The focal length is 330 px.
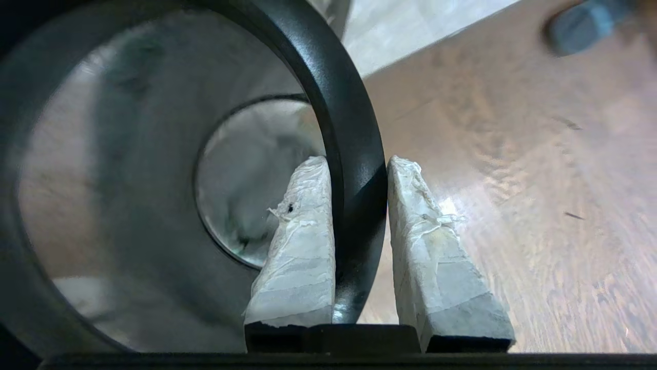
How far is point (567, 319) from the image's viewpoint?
0.81m

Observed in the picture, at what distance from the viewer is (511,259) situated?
81.1cm

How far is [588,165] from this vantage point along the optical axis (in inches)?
33.16

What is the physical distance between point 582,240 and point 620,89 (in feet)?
1.35

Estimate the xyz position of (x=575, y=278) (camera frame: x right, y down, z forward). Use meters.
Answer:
(0.610, 0.226, 0.819)

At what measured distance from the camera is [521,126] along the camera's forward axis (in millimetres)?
839

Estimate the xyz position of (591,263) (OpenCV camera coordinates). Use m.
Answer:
(0.656, 0.192, 0.825)

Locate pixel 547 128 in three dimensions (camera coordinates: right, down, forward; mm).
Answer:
(556, -149, 841)

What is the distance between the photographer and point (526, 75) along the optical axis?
0.85 m

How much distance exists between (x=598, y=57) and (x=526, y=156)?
33.7cm

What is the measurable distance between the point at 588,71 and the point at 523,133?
250mm

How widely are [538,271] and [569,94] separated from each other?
461 millimetres

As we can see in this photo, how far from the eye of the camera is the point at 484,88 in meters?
0.85

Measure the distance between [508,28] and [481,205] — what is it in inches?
18.77

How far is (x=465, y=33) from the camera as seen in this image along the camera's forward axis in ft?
2.89

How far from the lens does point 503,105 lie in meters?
0.84

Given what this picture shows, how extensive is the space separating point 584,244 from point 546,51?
1.652 feet

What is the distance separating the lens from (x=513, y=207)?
0.82 metres
